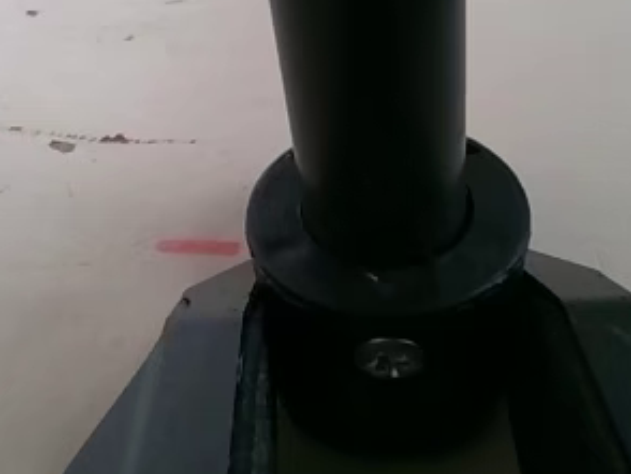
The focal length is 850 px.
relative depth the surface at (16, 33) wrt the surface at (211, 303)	7.4 cm
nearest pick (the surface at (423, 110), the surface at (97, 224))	the surface at (423, 110)
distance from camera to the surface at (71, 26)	15.5 cm
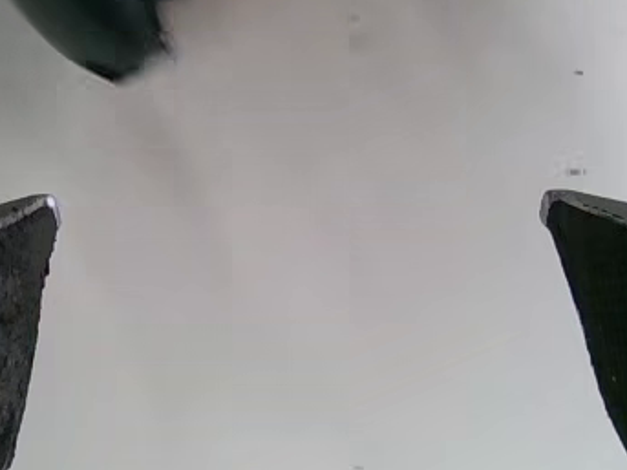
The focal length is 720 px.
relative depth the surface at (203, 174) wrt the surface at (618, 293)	6.0 cm
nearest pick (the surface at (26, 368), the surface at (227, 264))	the surface at (26, 368)
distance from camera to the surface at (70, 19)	10.3 cm
